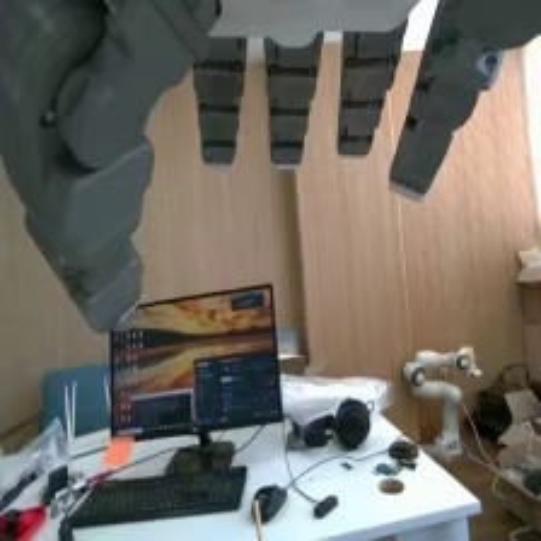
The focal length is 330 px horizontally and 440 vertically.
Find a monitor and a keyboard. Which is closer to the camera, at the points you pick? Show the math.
Monitor: pixel (204, 363), depth: about 101.6 cm
Keyboard: pixel (216, 491), depth: about 82.7 cm
Compare the depths: 82.7 < 101.6
Answer: keyboard
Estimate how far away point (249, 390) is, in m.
0.995
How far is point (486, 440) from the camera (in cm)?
250.0
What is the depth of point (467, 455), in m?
2.349
